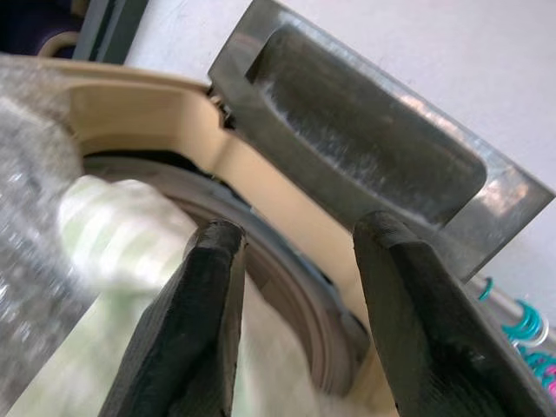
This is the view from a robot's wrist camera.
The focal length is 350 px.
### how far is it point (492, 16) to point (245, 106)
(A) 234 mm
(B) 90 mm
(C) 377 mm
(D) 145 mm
C

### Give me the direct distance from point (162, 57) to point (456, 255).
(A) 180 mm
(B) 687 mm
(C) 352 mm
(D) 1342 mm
B

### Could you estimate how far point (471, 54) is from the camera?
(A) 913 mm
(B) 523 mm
B

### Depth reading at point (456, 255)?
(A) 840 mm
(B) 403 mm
B

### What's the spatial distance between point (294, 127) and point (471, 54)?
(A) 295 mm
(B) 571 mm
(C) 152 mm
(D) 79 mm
A

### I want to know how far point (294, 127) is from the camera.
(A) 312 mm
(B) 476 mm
B

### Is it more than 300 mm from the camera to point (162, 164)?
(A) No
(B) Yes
B

